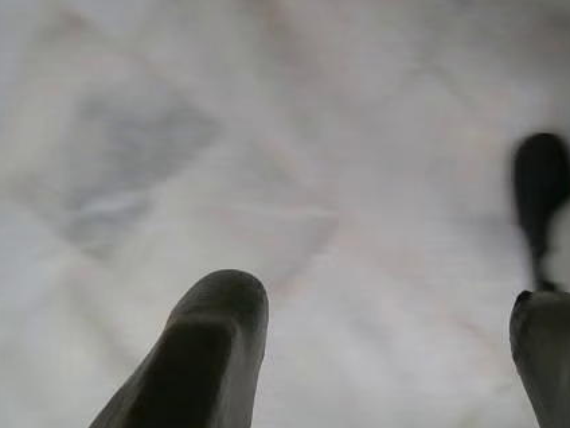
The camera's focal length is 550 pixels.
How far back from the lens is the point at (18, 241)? 86.8cm
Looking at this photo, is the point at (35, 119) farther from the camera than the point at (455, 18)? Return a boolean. True
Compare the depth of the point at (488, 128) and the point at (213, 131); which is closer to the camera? The point at (488, 128)
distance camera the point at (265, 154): 65.0cm
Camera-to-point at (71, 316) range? 84.9cm
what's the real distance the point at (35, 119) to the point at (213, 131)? 33.5cm
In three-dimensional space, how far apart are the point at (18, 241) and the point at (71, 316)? 14.0cm
